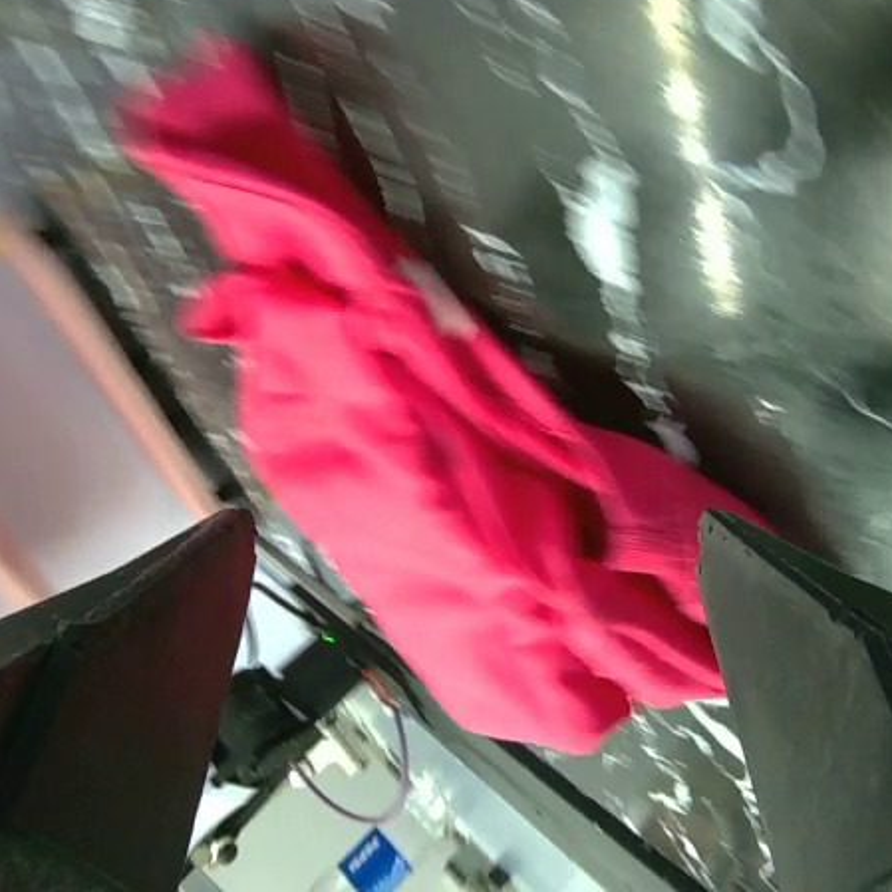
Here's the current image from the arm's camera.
Determine whether the gripper is lined up with the red cloth near [515, 543] to a tolerance of 2 centimeters.
=> No.
After going 5 centimeters forward, am I still short of the red cloth near [515, 543]?
=> No.
